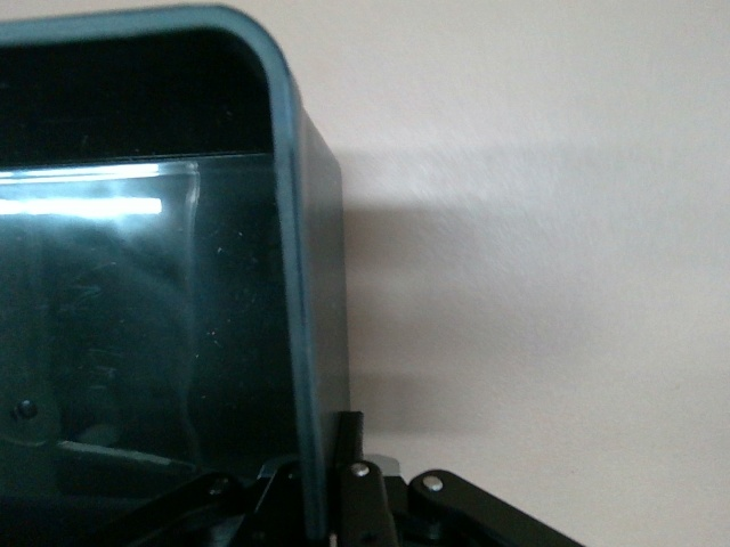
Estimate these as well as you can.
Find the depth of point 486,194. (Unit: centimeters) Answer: I'd say 20.1 cm.
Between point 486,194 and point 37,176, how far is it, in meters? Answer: About 0.200 m, straight-line.
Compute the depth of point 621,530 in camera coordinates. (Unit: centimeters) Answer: The depth is 21.8 cm.
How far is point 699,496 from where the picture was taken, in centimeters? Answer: Roughly 21.3 cm.
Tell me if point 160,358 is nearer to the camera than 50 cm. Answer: Yes.
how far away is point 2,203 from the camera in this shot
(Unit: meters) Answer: Its depth is about 0.198 m.
